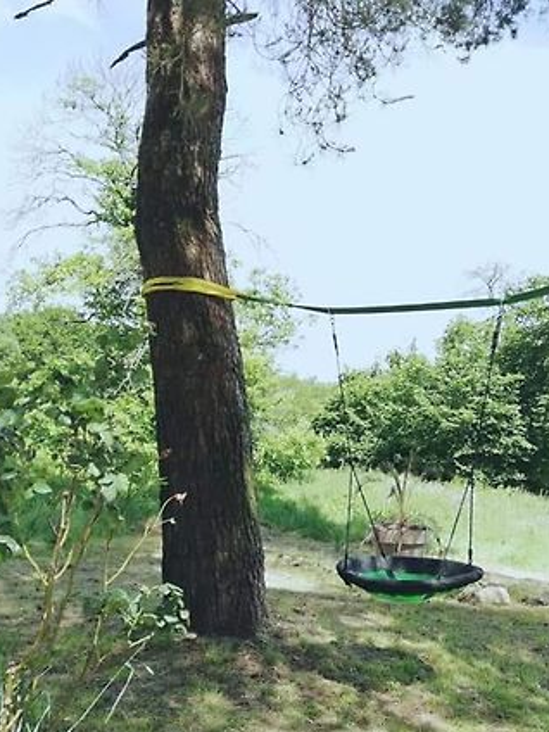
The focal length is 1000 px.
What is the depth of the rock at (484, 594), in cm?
487.5
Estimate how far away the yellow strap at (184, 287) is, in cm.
335.9
